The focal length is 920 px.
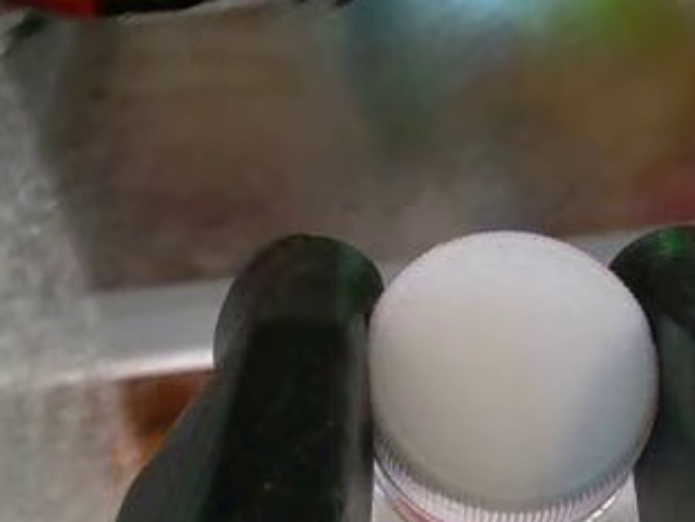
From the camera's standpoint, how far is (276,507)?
2.36 inches

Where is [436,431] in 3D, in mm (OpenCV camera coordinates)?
(8, 15, 80)

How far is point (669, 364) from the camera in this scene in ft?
0.26

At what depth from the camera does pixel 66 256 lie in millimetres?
219

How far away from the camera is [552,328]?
0.08m

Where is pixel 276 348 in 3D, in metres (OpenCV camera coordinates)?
(-0.006, 0.007, 0.076)

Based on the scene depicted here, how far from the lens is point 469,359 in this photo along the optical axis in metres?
0.08

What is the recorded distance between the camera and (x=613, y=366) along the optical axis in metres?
0.08

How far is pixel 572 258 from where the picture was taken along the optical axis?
0.281 feet

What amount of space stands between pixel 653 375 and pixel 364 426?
2.7 cm

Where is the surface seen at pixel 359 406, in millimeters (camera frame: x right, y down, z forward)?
(1, 12, 75)

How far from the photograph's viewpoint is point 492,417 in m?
0.08

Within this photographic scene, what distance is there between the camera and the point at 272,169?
40.1 centimetres
